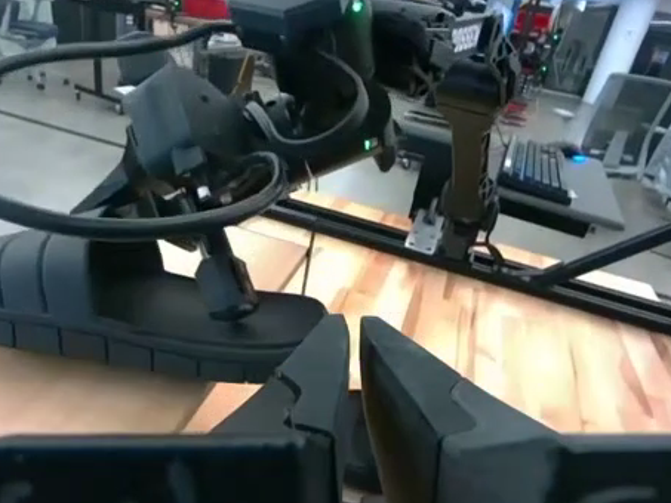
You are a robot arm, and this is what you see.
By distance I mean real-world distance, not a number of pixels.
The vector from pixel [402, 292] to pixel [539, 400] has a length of 234 mm.
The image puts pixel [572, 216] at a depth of 999 mm.
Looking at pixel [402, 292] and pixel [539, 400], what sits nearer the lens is pixel [539, 400].
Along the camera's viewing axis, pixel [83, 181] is 2678 mm out.
